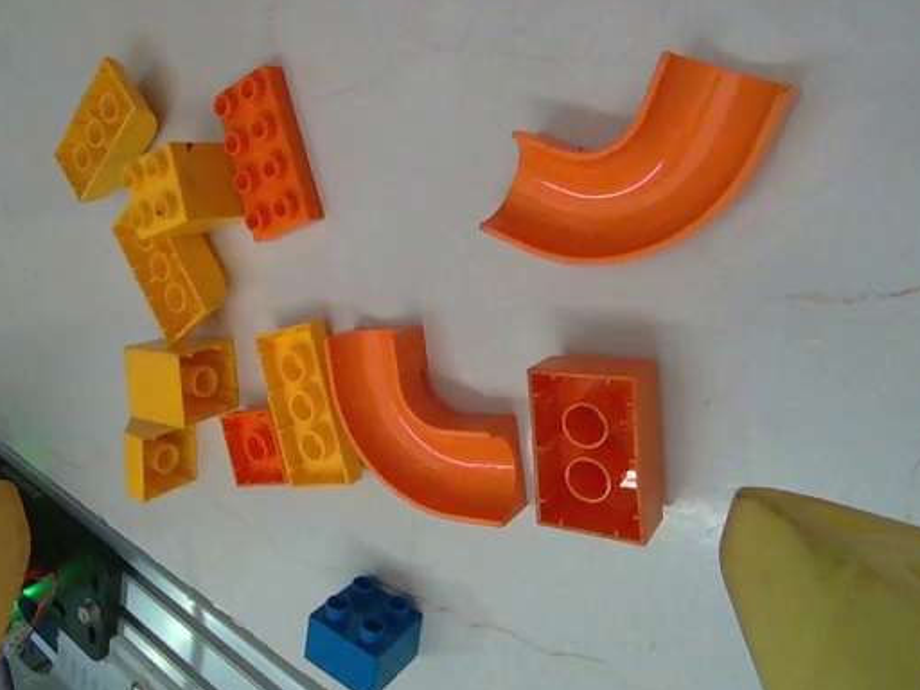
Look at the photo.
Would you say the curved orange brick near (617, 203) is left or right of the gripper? right
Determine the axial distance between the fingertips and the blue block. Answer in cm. 9.6
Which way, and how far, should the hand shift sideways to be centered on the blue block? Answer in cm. left: 0.3
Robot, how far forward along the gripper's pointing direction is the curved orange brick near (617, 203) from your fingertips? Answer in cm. 11.6
